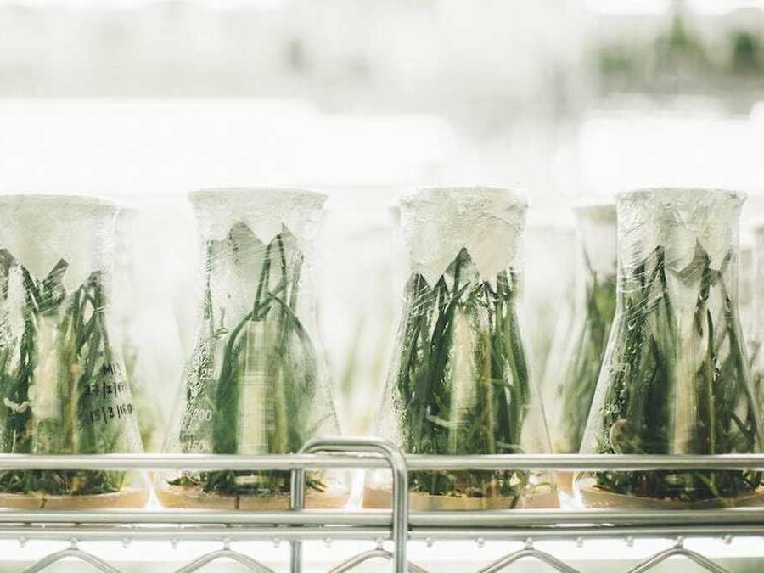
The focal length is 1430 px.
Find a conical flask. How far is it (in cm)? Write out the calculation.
Pixel: (463, 356)
Edges: (459, 188), (463, 508)
Span in the image = √((463 - 459)² + (508 - 188)²) = 320 px
Real span ≈ 14.1 cm
Distance from the camera = focal length × real span / span in the image = 1430 × 14.1 / 320 = 63.0 cm
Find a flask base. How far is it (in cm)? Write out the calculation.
Pixel: (462, 502)
Edges: (363, 502), (557, 502)
Span in the image = 557 - 363 = 194 px
Real span ≈ 8.3 cm
Distance from the camera = focal length × real span / span in the image = 1430 × 8.3 / 194 = 61.2 cm
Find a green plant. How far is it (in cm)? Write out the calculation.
Pixel: (253, 370)
Edges: (240, 492), (263, 244)
Span in the image = √((263 - 240)² + (492 - 244)²) = 249 px
Real span ≈ 11.0 cm
Distance from the camera = focal length × real span / span in the image = 1430 × 11.0 / 249 = 63.2 cm
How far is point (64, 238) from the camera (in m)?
0.628
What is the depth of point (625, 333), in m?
0.643
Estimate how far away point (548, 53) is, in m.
0.829
